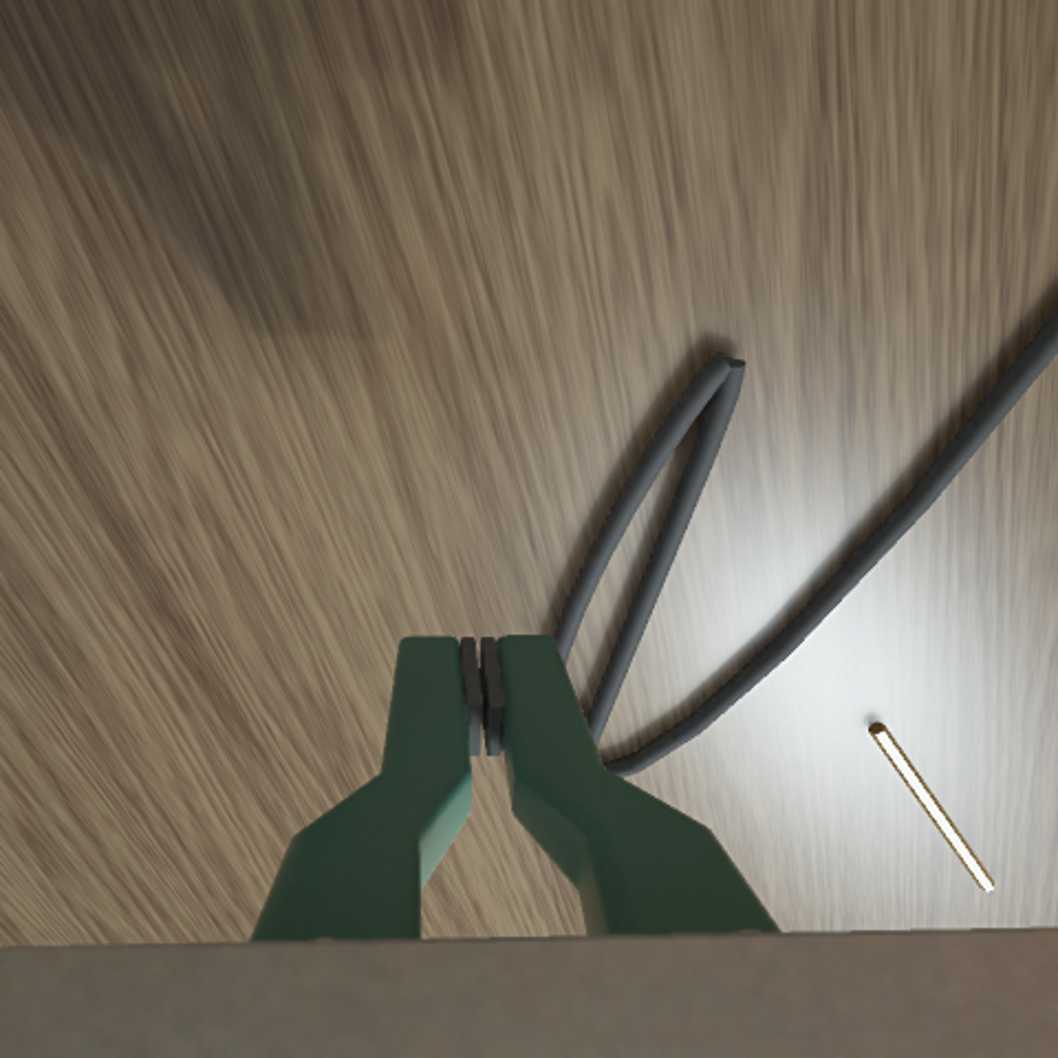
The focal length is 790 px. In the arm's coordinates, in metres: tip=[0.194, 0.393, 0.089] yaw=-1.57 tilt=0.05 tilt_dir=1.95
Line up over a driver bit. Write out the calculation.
Driver bit: pixel (931, 805)
Spot straight below the gripper: (471, 518)
Offset right in the image ~ 0.114 m
Offset up in the image ~ -0.075 m
Image right, in the arm's axes = (cos(yaw), sin(yaw)) = (cos(-1.57), sin(-1.57)) = (0.001, -1.000)
Image up, in the arm's axes = (-sin(yaw), cos(yaw)) = (1.000, 0.001)
Move = offset right * image right + offset up * image up = 0.114 * (0.001, -1.000) + (-0.075) * (1.000, 0.001) = (-0.075, -0.114) m
Goal = tip + move = (0.194, 0.393) + (-0.075, -0.114) = (0.119, 0.279) m
Distance to move = sqrt((-0.075)**2 + (-0.114)**2) = 0.136 m
Already lined up (within 0.02 m)? 0.136 >= 0.02, so no
